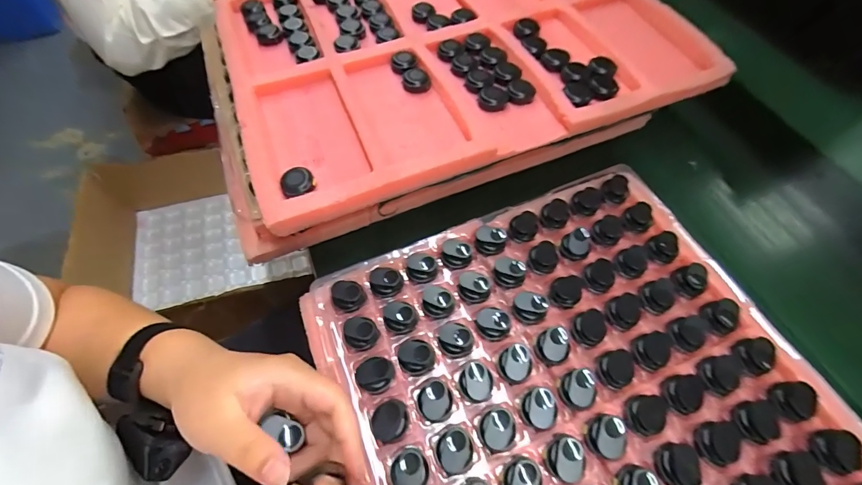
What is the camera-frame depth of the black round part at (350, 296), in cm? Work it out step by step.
Edges: (331, 296), (366, 296)
Physical size across the view ≈ 3.2 cm
Size in the image = 366 − 331 = 35 px
Focal length ≈ 380 px
Depth = focal length × physical size ÷ size in the image = 380 × 3.2 ÷ 35 = 34.7 cm
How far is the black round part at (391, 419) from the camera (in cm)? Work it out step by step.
Edges: (389, 400), (389, 443)
Physical size across the view ≈ 3.3 cm
Size in the image = 443 − 400 = 43 px
Depth = focal length × physical size ÷ size in the image = 380 × 3.3 ÷ 43 = 29.2 cm
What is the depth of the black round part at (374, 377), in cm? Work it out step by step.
Edges: (354, 374), (394, 374)
Physical size across the view ≈ 3.2 cm
Size in the image = 394 − 354 = 40 px
Depth = focal length × physical size ÷ size in the image = 380 × 3.2 ÷ 40 = 30.4 cm
